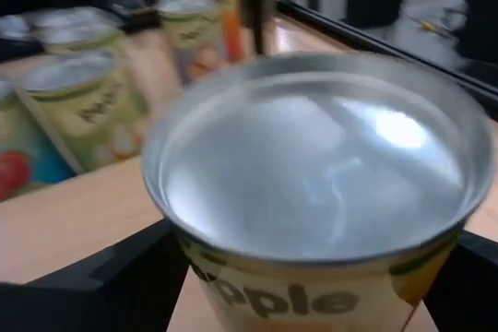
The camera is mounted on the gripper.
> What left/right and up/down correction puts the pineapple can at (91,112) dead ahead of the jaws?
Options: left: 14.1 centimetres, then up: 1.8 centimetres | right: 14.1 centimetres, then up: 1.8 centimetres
left: 14.1 centimetres, then up: 1.8 centimetres
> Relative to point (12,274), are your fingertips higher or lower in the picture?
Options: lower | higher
higher
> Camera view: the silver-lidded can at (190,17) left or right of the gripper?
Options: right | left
left
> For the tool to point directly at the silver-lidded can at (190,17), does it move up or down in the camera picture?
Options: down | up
up
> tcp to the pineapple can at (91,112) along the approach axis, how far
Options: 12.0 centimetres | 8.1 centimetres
12.0 centimetres
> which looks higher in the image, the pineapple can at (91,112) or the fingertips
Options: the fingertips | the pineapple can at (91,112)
the pineapple can at (91,112)
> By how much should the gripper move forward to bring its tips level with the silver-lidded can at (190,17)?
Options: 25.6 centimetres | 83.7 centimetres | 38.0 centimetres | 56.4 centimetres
25.6 centimetres
